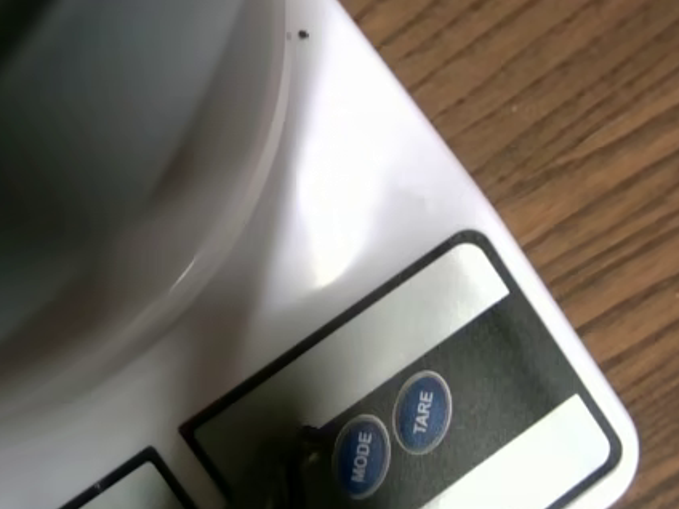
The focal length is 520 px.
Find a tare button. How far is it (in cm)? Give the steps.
Location: (421, 412)
Endpoints: (421, 372), (421, 453)
Size in pixels = 453 − 372 = 81 px
True size ≈ 1.5 cm
Distance from the camera = focal length × true size / size in pixels = 520 × 1.5 / 81 = 9.6 cm
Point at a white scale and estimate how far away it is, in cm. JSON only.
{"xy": [377, 290], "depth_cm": 9.8}
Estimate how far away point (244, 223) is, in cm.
9.7
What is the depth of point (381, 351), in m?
0.098
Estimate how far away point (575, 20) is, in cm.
12.7
